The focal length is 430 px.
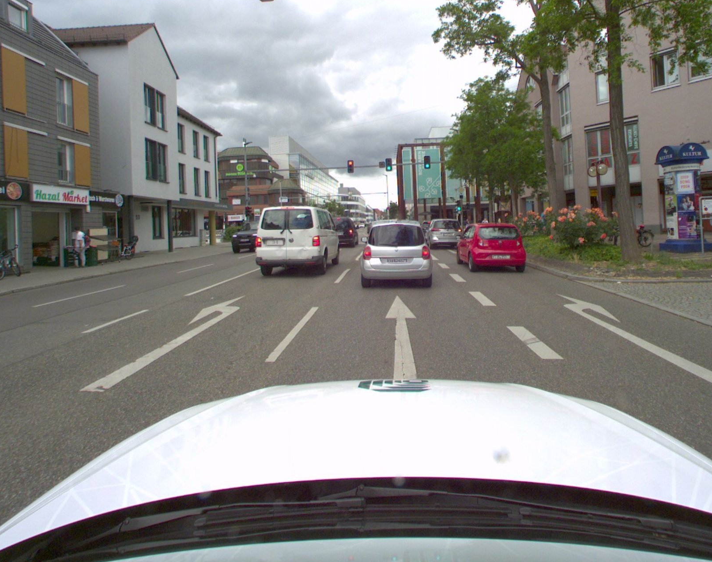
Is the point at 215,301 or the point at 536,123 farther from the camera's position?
the point at 536,123

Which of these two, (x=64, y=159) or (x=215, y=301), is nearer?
(x=215, y=301)

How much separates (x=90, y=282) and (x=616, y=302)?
567 inches

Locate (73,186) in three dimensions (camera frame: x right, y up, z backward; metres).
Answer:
(-12.16, 4.13, -19.09)

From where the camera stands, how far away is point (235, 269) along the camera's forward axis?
15.0m

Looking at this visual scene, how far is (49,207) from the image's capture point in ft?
58.7

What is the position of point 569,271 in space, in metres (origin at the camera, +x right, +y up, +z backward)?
(5.79, 0.28, -11.25)

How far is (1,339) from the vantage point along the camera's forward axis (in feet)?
21.3

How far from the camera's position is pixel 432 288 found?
9653 mm

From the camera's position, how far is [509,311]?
7.13 metres

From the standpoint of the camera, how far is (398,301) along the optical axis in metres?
8.10

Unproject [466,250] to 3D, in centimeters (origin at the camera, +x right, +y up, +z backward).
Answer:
(349, 97, -1321)

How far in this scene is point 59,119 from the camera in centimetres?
1852

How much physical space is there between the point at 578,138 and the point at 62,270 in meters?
29.4

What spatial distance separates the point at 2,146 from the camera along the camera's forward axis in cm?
1568

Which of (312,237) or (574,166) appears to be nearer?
(312,237)

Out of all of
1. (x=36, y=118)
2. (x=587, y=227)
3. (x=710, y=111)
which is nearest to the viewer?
(x=587, y=227)

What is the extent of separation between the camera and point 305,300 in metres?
8.52

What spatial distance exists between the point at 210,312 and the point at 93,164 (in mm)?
17055

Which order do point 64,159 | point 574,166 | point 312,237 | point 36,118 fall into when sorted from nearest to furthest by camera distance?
1. point 312,237
2. point 36,118
3. point 64,159
4. point 574,166

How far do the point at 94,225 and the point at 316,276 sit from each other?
555 inches

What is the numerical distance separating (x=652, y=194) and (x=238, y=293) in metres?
25.3

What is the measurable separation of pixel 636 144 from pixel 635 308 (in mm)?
22924
